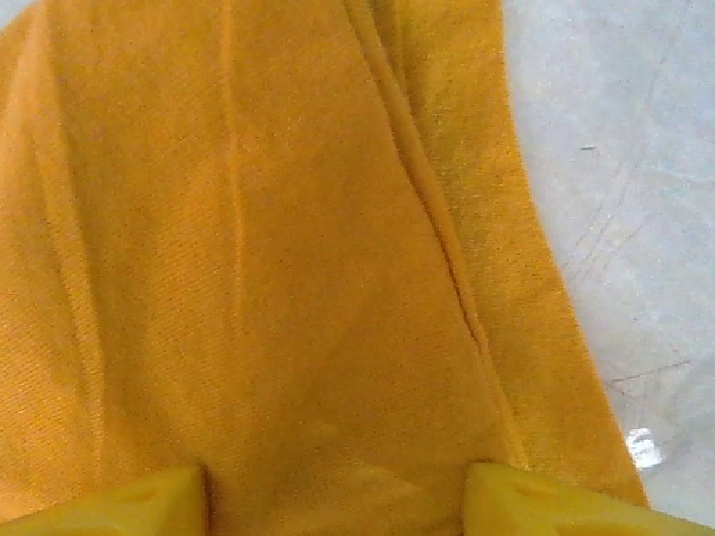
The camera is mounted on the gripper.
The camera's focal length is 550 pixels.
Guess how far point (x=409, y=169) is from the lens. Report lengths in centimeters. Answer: 8.5 cm
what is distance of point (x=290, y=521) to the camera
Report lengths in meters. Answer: 0.093 m
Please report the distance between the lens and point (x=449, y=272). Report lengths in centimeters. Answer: 8.7 cm
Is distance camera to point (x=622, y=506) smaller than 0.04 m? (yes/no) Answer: no
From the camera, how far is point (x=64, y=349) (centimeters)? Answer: 9.0 cm
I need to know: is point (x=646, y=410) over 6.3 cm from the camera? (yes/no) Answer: yes
